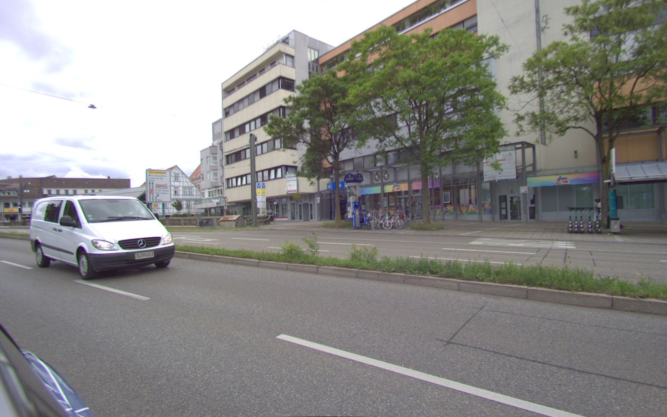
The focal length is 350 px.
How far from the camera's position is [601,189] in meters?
24.6

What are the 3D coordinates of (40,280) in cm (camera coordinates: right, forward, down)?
(-643, 775, 159)

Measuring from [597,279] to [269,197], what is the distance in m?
44.3

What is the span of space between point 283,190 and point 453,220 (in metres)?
21.9

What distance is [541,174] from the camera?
27241 mm

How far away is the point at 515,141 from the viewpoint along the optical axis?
28.7 m

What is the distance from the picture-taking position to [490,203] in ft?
97.6

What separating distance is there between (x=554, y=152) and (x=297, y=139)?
21.0 metres

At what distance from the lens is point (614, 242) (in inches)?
582

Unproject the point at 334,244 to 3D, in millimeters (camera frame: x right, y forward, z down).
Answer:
(263, 16041, 1665)

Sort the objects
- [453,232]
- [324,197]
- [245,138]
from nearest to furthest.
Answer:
[453,232] → [324,197] → [245,138]

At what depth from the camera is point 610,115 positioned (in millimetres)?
20278

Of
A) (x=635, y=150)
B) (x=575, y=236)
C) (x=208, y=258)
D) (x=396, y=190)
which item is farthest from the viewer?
(x=396, y=190)

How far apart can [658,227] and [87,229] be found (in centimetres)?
2726

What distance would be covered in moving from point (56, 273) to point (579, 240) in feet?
63.0

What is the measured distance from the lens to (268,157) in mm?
47413

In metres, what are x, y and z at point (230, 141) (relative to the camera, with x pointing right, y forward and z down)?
(-15.83, 56.12, -10.26)

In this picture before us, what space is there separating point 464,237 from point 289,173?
103 feet

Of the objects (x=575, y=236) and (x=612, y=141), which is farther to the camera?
(x=612, y=141)

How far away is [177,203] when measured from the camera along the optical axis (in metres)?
66.9

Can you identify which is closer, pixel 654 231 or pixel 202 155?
pixel 654 231

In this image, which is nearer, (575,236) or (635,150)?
(575,236)

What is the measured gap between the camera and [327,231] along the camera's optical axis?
24224mm
